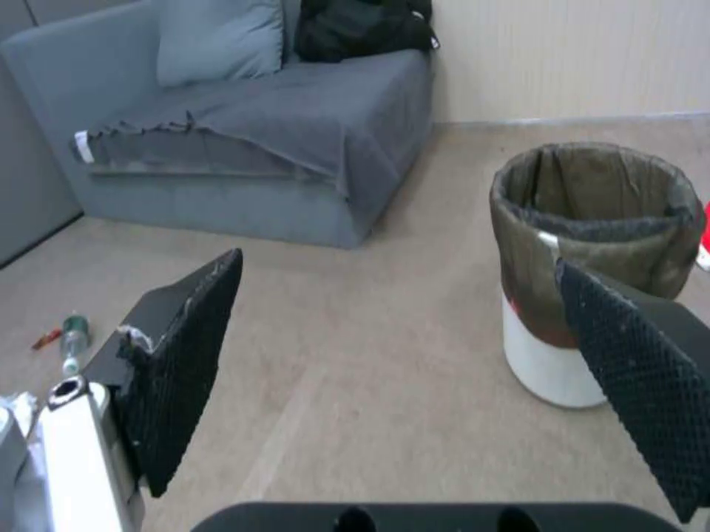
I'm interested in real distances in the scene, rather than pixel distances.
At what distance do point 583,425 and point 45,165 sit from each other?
2.018 m

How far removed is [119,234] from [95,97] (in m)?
0.453

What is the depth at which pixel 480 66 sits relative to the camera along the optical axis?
4.490 feet

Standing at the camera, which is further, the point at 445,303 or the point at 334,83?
the point at 334,83

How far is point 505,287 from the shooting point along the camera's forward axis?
0.582m

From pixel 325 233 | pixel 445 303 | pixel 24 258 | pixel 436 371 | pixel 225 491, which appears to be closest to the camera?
pixel 225 491

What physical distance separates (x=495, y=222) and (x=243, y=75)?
3.840 ft

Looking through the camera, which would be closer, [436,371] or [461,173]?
[436,371]

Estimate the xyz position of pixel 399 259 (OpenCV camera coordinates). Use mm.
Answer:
(116, -23, 949)

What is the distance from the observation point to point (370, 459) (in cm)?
59.2

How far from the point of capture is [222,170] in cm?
107.2

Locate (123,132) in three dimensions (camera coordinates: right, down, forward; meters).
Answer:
(-0.759, -0.343, 1.179)

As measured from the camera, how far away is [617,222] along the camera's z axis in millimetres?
420

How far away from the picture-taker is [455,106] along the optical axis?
1471 mm

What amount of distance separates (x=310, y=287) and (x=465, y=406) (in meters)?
0.468

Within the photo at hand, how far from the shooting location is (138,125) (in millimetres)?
1156

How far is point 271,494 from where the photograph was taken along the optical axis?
0.579m

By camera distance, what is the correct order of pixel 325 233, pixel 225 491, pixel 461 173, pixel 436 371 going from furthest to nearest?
pixel 461 173, pixel 325 233, pixel 436 371, pixel 225 491

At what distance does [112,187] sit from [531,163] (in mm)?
1478

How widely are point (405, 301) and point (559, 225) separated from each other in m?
0.426

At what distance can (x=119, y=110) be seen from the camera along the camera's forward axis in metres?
1.512

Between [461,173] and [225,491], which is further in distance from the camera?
[461,173]

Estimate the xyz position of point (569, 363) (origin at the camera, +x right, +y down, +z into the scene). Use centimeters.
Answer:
(31.6, 10.2, 53.2)
